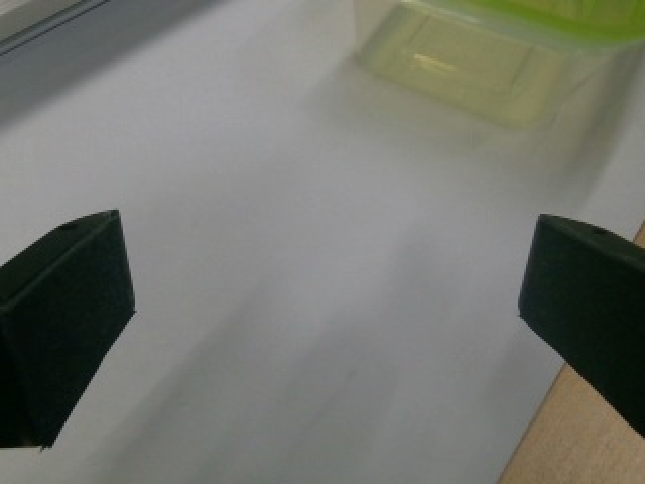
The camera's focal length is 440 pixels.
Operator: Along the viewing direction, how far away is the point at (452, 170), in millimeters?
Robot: roughly 171 millimeters
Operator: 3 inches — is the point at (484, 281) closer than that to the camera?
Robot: no
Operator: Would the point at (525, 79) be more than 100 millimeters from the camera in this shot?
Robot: yes
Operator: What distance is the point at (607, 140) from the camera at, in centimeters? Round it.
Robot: roughly 19 centimeters
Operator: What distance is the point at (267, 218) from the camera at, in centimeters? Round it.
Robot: roughly 15 centimeters
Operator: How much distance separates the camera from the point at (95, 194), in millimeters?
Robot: roughly 154 millimeters
